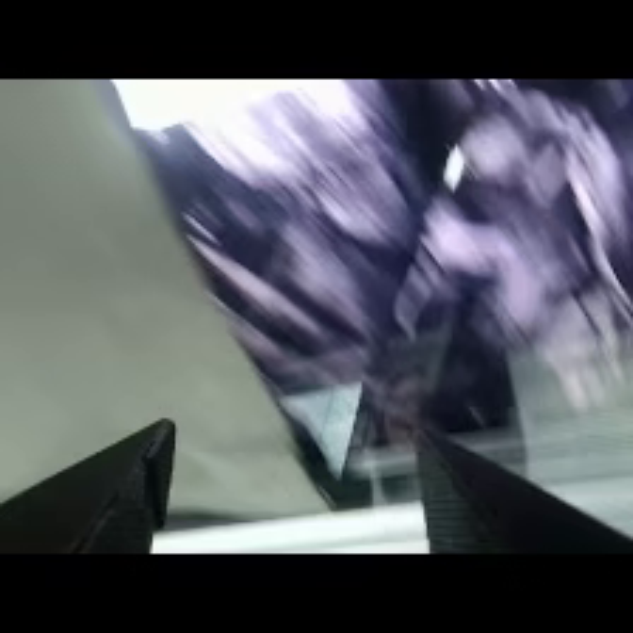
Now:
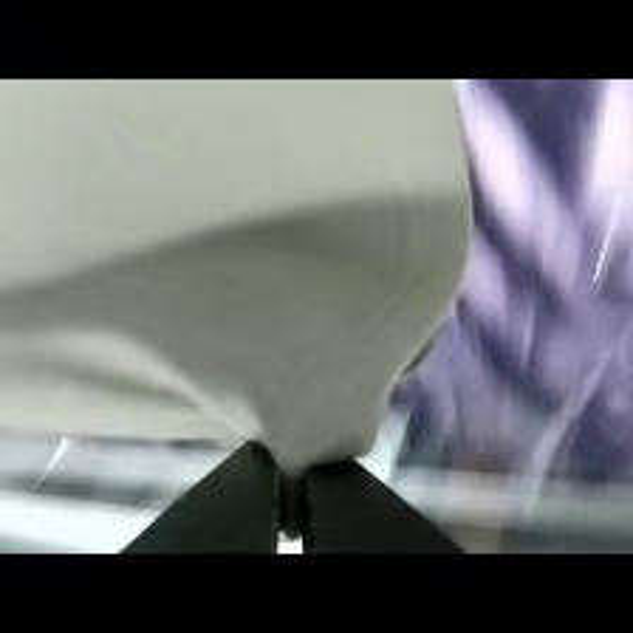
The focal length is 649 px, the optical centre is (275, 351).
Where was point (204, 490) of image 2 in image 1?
on the gripper
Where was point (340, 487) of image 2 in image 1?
on the gripper
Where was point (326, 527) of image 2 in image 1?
on the gripper
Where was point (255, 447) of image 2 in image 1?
on the gripper
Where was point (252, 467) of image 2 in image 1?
on the gripper
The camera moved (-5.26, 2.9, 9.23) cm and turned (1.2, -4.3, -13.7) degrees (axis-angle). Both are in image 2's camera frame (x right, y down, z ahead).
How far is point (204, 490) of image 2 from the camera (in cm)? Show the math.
Same point in image 1: it moves with the camera, so can't triangulate
Depth by eye ≈ 12.0 cm
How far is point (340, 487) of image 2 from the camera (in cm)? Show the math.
Same point in image 1: it moves with the camera, so can't triangulate
Depth by eye ≈ 12.3 cm
